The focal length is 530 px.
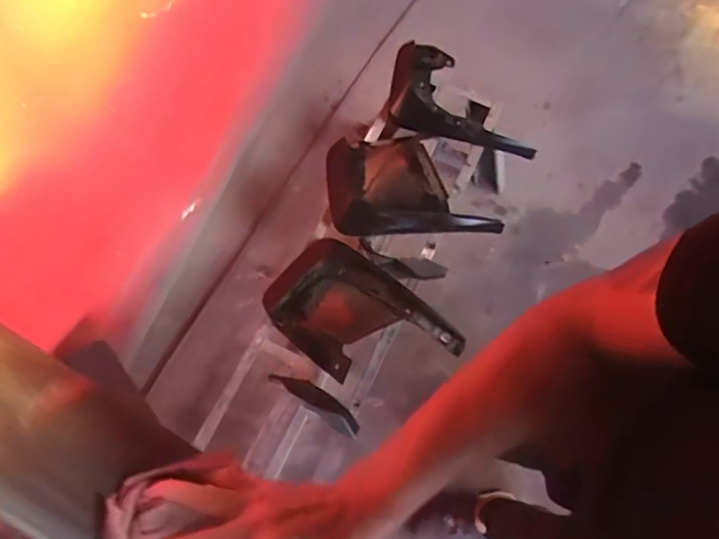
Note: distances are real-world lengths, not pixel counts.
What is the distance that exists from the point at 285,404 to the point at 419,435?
681 millimetres

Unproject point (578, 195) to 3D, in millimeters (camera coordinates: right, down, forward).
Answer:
(638, -215, 1546)

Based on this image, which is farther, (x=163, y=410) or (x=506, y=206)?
(x=506, y=206)

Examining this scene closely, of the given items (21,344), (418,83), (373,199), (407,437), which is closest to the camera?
(407,437)

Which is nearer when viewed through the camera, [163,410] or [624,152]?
[163,410]

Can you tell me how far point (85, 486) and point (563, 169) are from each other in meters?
1.43

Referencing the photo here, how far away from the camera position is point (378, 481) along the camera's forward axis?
40.1cm

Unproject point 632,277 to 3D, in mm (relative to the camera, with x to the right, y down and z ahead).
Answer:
(189, 5, 368)

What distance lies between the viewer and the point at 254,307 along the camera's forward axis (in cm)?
145.2

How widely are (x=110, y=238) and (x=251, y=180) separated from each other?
38.4 cm

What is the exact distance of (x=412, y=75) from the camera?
1.26 metres

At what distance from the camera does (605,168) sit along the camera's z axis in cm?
154.2

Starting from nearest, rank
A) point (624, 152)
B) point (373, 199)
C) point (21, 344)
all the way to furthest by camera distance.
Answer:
1. point (21, 344)
2. point (373, 199)
3. point (624, 152)

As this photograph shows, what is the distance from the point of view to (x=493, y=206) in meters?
1.56

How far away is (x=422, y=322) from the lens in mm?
1114

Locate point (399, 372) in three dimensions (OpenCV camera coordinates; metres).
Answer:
(0.106, 0.275, 1.413)

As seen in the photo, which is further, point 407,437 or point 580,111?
point 580,111

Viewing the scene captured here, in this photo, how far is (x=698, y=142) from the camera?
5.113 ft

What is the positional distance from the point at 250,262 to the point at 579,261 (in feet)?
2.92

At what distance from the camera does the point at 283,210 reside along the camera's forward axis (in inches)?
58.89

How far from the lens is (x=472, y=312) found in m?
1.41

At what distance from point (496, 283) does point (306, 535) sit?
3.683 ft

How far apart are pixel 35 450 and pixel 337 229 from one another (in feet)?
2.67
